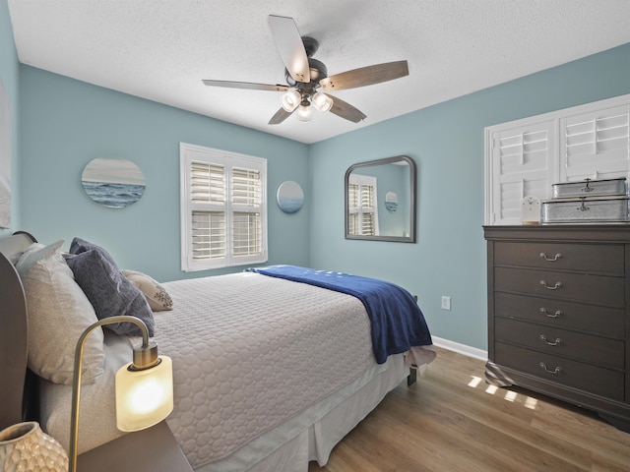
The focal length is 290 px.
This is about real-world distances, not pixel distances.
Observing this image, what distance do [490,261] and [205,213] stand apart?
2.91 m

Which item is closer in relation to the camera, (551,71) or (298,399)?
(298,399)

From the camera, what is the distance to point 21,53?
2.14m

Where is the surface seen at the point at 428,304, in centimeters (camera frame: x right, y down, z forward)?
(124, 74, 315)

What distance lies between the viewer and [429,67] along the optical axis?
7.66 feet

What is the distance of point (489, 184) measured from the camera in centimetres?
270

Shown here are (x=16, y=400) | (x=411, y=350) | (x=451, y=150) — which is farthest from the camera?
(x=451, y=150)

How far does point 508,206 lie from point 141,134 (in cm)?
355

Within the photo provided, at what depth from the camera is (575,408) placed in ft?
6.54

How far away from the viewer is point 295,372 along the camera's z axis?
4.58 ft

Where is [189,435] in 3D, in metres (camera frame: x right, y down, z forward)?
(-0.45, 0.71, 1.03)

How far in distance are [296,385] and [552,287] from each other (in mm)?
1896

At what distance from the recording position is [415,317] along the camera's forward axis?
2.10m

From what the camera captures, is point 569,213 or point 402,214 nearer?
point 569,213

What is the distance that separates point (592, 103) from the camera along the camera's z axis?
2.19m

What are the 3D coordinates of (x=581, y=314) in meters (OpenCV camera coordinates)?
(1.77, 0.52, 1.92)

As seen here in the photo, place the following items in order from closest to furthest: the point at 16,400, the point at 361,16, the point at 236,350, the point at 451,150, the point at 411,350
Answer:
the point at 16,400 → the point at 236,350 → the point at 361,16 → the point at 411,350 → the point at 451,150

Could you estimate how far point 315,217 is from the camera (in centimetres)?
445

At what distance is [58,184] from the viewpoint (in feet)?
8.04

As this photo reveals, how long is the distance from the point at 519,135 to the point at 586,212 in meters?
0.92

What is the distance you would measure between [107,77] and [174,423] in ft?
9.15

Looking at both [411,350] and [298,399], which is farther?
[411,350]

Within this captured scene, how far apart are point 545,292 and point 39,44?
13.1 ft
